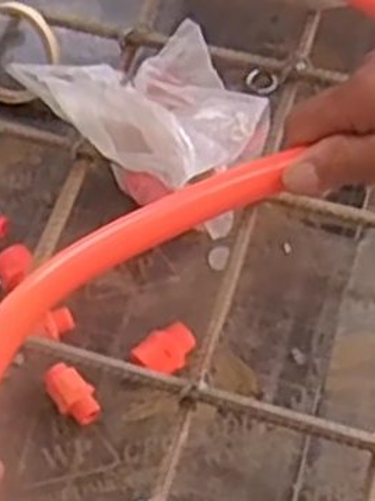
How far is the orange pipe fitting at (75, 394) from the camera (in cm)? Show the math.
Endpoints: (47, 370), (95, 418)
Actual span ≈ 5.4 cm
Apparent span = √((95 − 47)² + (418 − 370)²) = 68 px
Focal length ≈ 940 px
Distance = focal length × actual span / apparent span = 940 × 5.4 / 68 = 74.6 cm
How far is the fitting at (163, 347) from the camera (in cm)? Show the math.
Endpoints: (140, 365), (186, 325)
Actual span ≈ 4.9 cm
Apparent span = √((186 − 140)² + (365 − 325)²) = 61 px
Distance = focal length × actual span / apparent span = 940 × 4.9 / 61 = 75.5 cm
